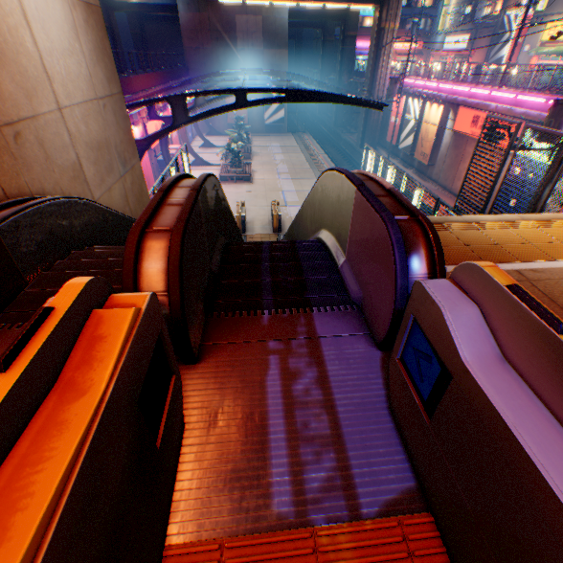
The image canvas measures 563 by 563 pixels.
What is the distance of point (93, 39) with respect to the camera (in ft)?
20.3

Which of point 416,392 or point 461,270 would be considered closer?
point 461,270

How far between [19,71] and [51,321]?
4.91m

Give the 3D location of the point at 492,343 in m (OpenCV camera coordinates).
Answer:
(1.00, 0.29, 1.40)

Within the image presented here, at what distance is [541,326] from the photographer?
117 cm

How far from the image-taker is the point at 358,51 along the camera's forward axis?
56.6 m

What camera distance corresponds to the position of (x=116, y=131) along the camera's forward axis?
6989mm

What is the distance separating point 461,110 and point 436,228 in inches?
909

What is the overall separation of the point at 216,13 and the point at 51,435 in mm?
46242

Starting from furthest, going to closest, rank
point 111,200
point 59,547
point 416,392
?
point 111,200 > point 416,392 > point 59,547

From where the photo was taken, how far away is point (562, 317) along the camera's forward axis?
3.01m

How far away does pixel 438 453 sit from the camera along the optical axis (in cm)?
157

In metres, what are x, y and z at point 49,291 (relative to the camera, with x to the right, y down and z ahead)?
(-2.45, 0.11, 3.32)

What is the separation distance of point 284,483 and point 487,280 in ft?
5.24

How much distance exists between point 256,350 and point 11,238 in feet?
9.17

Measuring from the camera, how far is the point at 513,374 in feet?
4.22

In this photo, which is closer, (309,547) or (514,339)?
(514,339)

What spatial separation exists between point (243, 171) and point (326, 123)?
32.7 meters

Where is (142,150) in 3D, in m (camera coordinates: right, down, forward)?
(-6.64, -6.24, 15.06)

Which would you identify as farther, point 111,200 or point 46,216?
point 111,200

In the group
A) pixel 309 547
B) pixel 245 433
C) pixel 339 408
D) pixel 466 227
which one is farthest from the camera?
pixel 466 227

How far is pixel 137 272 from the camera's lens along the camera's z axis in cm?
218

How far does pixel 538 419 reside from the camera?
112 cm
